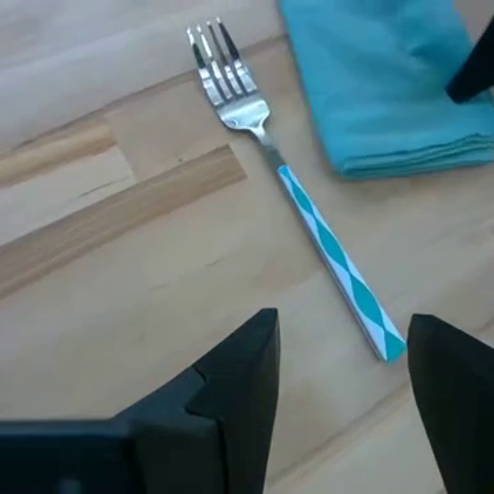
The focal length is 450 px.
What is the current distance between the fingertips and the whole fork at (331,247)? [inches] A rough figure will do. The gap is 5 in.
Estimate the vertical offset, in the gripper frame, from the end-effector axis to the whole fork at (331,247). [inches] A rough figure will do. You'd move 1 in down.
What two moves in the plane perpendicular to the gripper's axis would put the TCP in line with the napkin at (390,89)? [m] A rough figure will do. It's 0.04 m to the right and 0.06 m up.
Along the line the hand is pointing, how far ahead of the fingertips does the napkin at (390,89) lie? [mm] About 192 mm, forward only.
